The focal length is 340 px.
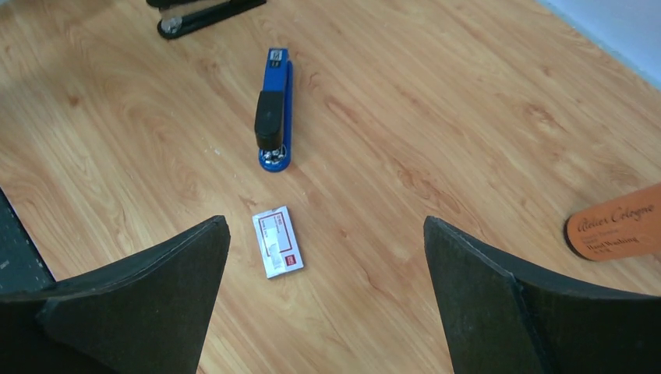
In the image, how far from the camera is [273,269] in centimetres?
33.9

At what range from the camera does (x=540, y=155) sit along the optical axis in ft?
1.321

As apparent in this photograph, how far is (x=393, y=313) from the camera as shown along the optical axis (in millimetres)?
341

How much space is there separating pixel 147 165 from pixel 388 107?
0.977 ft

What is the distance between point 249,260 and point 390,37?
13.60 inches

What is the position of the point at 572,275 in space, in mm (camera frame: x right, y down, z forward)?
(265, 97, 357)

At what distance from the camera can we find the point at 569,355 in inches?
2.41

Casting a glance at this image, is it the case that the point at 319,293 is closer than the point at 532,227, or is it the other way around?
the point at 319,293

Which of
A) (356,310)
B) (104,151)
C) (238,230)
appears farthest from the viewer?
(104,151)

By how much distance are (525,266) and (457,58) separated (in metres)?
0.424

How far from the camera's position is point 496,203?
0.382 meters

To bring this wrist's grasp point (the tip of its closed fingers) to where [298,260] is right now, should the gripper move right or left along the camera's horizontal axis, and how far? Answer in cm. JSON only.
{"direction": "left", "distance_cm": 2.3}

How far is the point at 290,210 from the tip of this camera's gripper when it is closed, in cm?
22.8

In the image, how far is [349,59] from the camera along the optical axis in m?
0.443

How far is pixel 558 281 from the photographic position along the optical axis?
0.249ft

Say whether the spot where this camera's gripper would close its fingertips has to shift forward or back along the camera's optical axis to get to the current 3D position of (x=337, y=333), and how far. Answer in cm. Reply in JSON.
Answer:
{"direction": "forward", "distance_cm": 18.4}

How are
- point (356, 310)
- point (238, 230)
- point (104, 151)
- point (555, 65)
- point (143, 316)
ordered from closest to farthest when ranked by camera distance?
point (143, 316) → point (356, 310) → point (238, 230) → point (104, 151) → point (555, 65)

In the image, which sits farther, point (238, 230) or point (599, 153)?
point (599, 153)

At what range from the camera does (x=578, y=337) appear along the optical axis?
5.7 cm

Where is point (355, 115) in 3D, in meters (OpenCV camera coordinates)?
(0.035, -0.086, 0.415)

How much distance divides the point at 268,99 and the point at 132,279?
29.6 cm

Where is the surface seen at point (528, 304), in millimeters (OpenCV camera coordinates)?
(43, 26, 71)

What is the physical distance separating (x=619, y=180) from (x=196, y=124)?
0.512m

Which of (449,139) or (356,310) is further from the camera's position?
(449,139)

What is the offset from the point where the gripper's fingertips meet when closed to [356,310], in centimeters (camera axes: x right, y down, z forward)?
(3.6, 11.0, 19.2)

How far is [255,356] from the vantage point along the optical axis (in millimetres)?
325

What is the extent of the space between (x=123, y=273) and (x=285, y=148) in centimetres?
30.5
